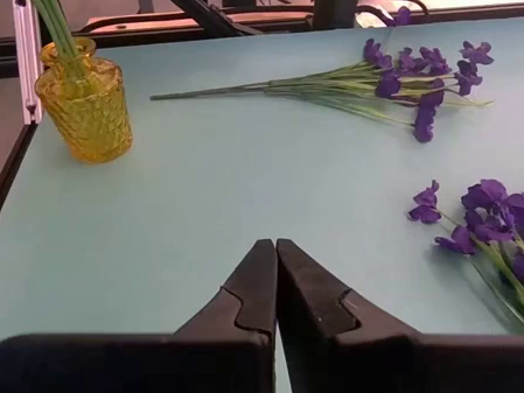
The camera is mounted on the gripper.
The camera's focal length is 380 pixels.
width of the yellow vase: 6.8 cm
